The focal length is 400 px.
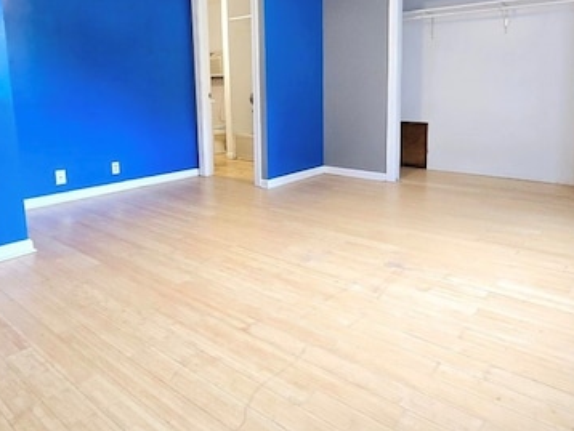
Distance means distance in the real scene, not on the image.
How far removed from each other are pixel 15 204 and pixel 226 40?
394 centimetres

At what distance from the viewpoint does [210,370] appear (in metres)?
1.64

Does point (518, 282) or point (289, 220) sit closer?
point (518, 282)

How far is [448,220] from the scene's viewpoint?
10.5ft

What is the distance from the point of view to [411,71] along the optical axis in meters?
4.95

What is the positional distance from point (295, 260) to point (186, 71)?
3053mm

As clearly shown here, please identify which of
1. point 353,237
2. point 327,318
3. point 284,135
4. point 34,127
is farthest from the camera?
point 284,135

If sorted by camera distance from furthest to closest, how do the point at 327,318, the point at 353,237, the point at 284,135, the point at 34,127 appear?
the point at 284,135, the point at 34,127, the point at 353,237, the point at 327,318

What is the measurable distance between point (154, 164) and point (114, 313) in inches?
111

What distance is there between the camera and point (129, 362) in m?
1.71

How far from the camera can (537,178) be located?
4396 millimetres

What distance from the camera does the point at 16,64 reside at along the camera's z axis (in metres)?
3.42

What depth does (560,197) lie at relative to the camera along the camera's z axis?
3.69 m

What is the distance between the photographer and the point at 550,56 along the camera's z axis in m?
3.96

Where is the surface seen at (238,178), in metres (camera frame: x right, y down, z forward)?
(-0.56, -0.48, 4.83)

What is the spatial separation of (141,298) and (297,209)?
1.71 metres

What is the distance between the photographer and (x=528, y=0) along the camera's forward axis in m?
3.87

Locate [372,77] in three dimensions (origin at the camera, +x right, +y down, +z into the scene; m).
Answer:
(0.98, -1.58, 4.32)

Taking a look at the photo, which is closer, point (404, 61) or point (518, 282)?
point (518, 282)

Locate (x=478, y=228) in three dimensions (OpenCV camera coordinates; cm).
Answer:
(144, 7, 299)

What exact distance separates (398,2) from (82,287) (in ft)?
12.6

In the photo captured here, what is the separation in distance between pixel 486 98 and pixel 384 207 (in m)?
2.19
